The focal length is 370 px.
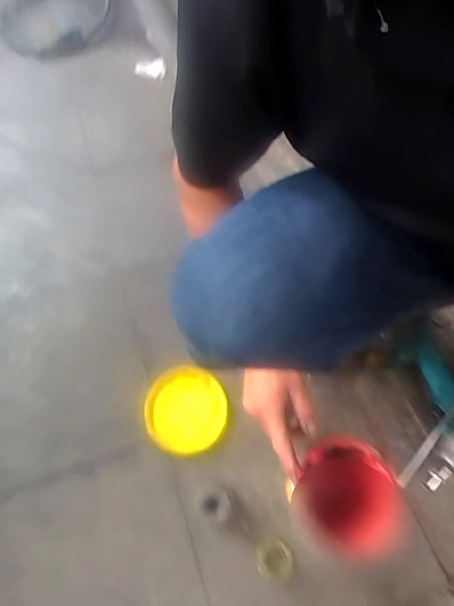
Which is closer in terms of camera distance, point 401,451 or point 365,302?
point 365,302

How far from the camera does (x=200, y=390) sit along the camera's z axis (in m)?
0.582

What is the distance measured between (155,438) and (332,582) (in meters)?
0.297

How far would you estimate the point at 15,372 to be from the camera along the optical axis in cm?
57.6

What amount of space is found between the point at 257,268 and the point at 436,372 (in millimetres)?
448

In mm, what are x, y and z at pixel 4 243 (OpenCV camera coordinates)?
(-438, -116, 724)

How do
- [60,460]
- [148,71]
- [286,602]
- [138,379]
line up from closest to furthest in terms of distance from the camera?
[286,602] < [60,460] < [138,379] < [148,71]

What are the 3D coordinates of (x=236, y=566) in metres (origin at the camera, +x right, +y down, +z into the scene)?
(0.012, 0.347, 0.486)

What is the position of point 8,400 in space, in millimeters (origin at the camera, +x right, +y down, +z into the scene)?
(-324, 144, 547)

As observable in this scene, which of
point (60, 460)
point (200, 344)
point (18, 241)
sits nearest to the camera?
point (200, 344)

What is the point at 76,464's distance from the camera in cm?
52.2

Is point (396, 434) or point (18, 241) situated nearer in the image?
point (396, 434)

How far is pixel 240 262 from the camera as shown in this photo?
0.823 ft

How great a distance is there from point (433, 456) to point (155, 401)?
40.4cm

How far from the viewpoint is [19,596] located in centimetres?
45.1

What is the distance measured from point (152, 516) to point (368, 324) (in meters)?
0.412

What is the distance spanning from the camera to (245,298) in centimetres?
24.1

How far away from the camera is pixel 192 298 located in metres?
0.266

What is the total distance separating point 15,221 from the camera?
759mm

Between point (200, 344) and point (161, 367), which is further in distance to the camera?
point (161, 367)

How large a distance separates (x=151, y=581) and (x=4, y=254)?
1.948 feet

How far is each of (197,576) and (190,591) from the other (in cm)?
1.8

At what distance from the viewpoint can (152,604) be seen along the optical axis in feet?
1.538
